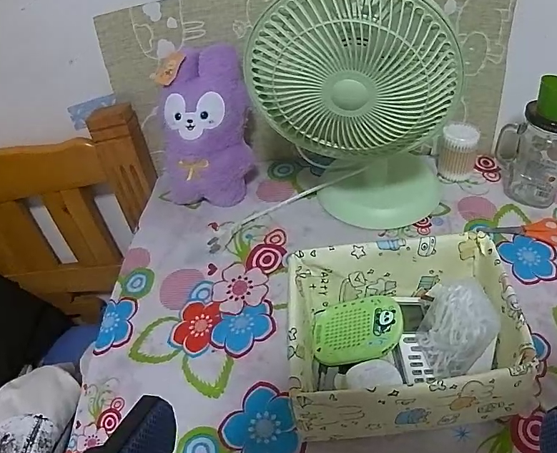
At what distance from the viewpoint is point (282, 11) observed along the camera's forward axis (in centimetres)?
37.7

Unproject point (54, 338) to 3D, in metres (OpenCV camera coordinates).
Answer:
(-0.509, 0.229, 0.868)

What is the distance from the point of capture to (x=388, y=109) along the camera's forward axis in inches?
15.88

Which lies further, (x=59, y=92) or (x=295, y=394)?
(x=59, y=92)

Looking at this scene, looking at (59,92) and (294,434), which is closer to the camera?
(294,434)

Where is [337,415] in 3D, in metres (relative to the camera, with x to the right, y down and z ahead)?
(0.043, 0.148, 0.320)

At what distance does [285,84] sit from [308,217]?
0.740 feet

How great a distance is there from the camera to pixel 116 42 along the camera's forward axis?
1.930 ft

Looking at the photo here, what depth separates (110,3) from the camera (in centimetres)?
54.6

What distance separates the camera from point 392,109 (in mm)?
403

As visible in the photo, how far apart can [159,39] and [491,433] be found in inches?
25.38

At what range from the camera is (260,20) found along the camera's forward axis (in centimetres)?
39.1

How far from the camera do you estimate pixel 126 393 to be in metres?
0.433

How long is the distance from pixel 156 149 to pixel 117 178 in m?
0.079

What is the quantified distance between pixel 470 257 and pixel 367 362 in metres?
0.148

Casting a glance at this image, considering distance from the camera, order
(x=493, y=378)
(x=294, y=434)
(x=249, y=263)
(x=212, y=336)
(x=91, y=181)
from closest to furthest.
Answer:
(x=493, y=378), (x=294, y=434), (x=212, y=336), (x=249, y=263), (x=91, y=181)

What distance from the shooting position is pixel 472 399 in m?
0.301

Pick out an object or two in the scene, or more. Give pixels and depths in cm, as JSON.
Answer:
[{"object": "green desk fan", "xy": [355, 90], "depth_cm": 39.2}, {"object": "pale yellow fabric box", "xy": [415, 408], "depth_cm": 31.0}, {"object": "cotton swab jar", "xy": [458, 151], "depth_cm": 58.3}, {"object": "wooden bedframe", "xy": [8, 219], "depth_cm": 78.1}, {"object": "green panda case", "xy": [360, 331], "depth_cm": 40.3}, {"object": "purple plush rabbit", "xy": [204, 126], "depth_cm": 57.9}]
